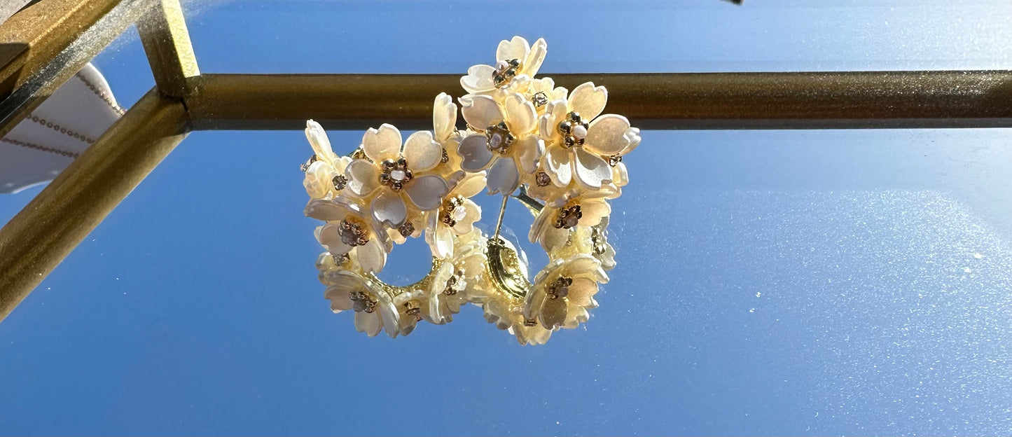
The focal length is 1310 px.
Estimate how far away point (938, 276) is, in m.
0.23
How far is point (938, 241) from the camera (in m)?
0.23
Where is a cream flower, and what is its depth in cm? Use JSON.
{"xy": [584, 139], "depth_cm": 18.7}
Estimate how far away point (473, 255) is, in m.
0.22
